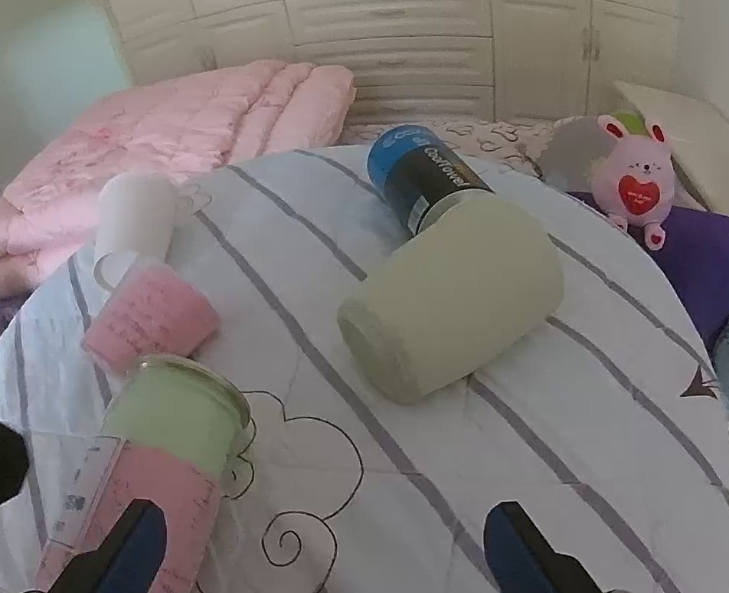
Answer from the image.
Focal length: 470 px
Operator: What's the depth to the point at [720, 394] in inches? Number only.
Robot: 8.8
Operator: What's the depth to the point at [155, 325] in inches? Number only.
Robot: 9.6
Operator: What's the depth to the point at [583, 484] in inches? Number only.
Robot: 7.6
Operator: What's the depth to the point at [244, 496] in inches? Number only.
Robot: 8.2
